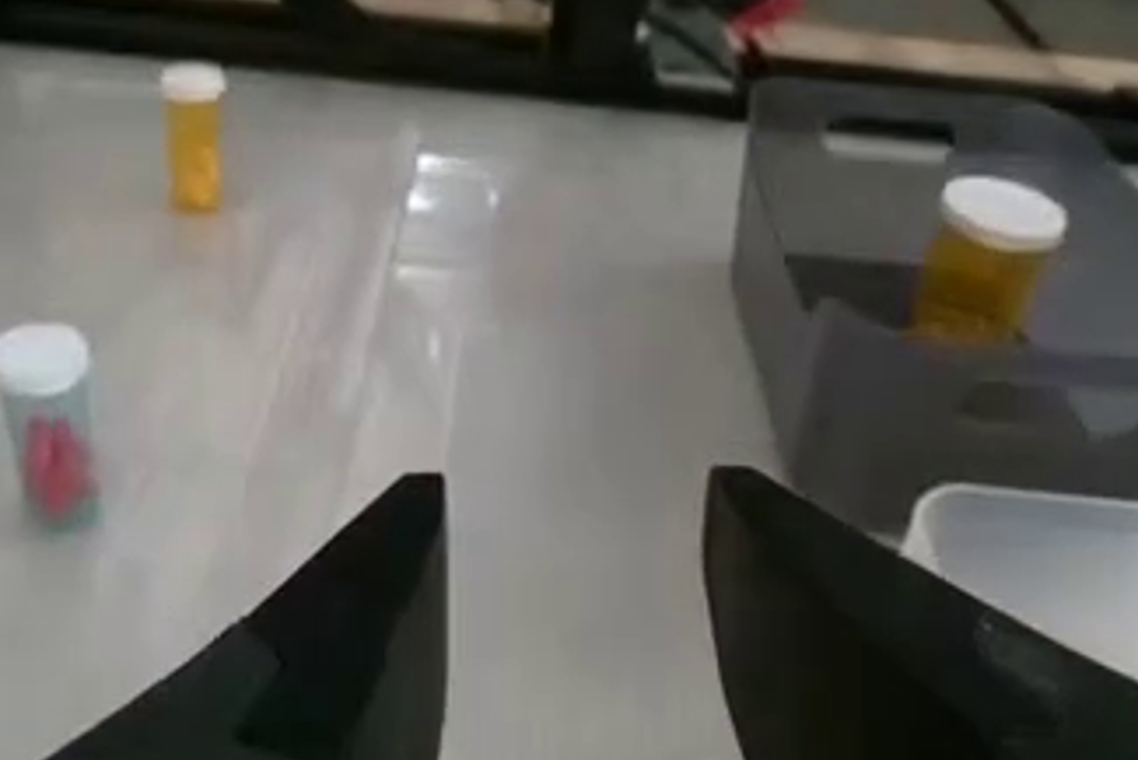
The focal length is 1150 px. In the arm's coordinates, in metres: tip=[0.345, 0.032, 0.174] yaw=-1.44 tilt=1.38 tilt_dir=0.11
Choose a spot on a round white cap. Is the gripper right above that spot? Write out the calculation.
Round white cap: pixel (43, 355)
Going straight down, the gripper lands: below the image
Offset right in the image ≈ -0.126 m
Offset up in the image ≈ 0.184 m
Image right, in the arm's axes = (cos(yaw), sin(yaw)) = (cos(-1.44), sin(-1.44)) = (0.130, -0.991)
Image up, in the arm's axes = (-sin(yaw), cos(yaw)) = (0.991, 0.130)
Move = offset right × image right + offset up × image up = -0.126 × (0.130, -0.991) + 0.184 × (0.991, 0.130) = (0.166, 0.149) m
Goal = tip + move = (0.345, 0.032) + (0.166, 0.149) = (0.511, 0.181) m
Distance to move = √(0.166² + 0.149²) = 0.223 m
Lined up (within 0.02 m)? 0.223 ≥ 0.02, so no
